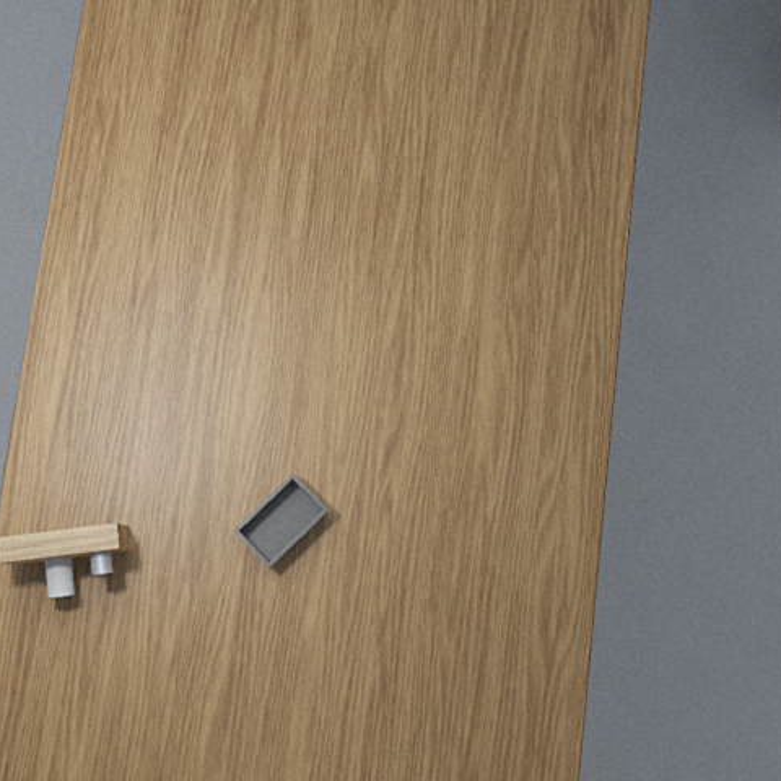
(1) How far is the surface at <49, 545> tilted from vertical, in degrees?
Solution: 90
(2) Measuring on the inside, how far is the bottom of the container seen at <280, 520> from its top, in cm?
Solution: 2.3
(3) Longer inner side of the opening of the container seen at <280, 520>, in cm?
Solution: 7.2
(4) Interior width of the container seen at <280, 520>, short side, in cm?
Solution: 4.2
